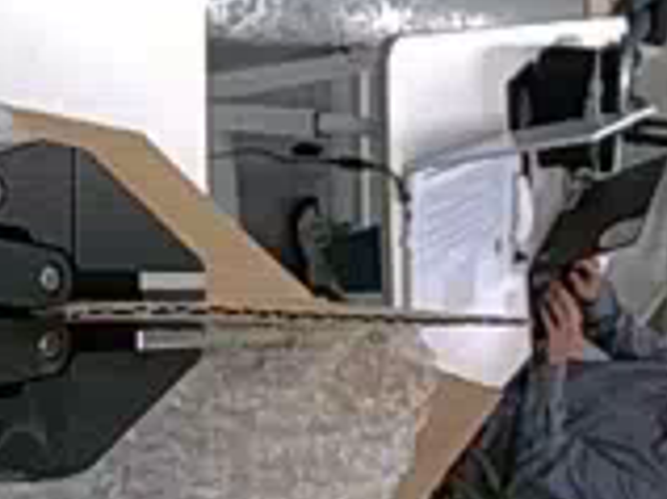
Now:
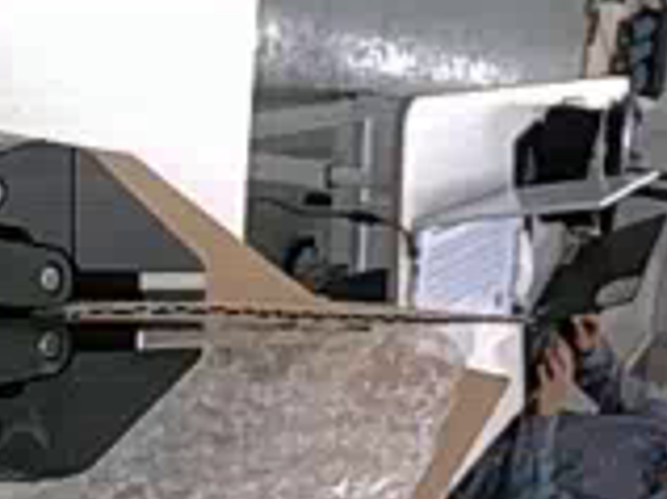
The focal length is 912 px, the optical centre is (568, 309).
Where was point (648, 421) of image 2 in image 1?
[659, 366]
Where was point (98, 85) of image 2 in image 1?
[32, 6]
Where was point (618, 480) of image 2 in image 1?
[632, 425]
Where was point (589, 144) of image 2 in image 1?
[585, 84]
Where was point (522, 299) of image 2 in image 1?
[523, 246]
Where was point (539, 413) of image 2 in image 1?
[547, 361]
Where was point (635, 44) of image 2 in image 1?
out of view
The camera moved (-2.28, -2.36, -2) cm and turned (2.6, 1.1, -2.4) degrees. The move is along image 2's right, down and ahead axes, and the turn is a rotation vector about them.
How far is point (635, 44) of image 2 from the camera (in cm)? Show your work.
Match in image 1: out of view, so can't triangulate
Depth: about 511.2 cm
